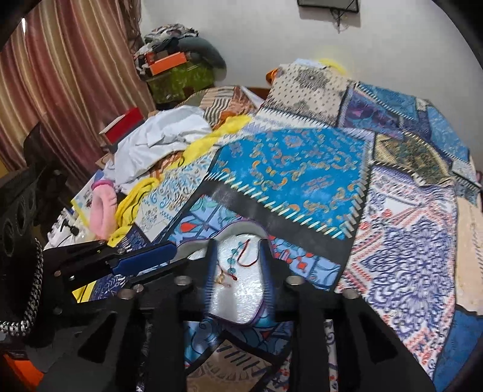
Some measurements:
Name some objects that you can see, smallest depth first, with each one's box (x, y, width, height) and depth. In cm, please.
pink plush headband: [90, 180, 27, 60]; 48.6 cm
yellow cloth: [108, 178, 52, 69]; 48.8 cm
white cloth: [294, 58, 33, 11]; 49.7 cm
yellow cloth: [166, 115, 85, 55]; 50.0 cm
white cloth: [105, 106, 107, 80]; 66.1 cm
red box: [99, 107, 45, 37]; 90.7 cm
yellow cloth: [318, 58, 29, 18]; 91.6 cm
orange box: [150, 52, 37, 24]; 105.0 cm

